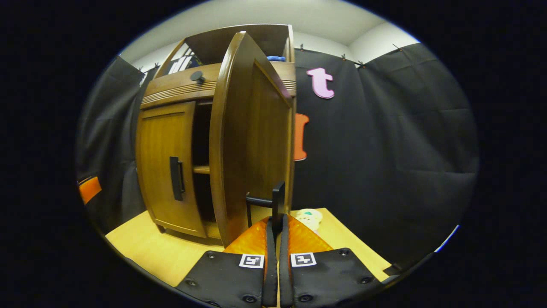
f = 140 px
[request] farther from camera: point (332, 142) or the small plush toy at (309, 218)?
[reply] Point (332, 142)
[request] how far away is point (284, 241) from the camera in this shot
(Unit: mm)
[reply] 83 mm
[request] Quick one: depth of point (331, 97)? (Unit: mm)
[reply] 899 mm
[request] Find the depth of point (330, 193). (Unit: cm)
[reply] 92.6 cm
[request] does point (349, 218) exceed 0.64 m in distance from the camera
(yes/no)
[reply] Yes
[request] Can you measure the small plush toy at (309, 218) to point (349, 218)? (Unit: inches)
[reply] 23.6 in
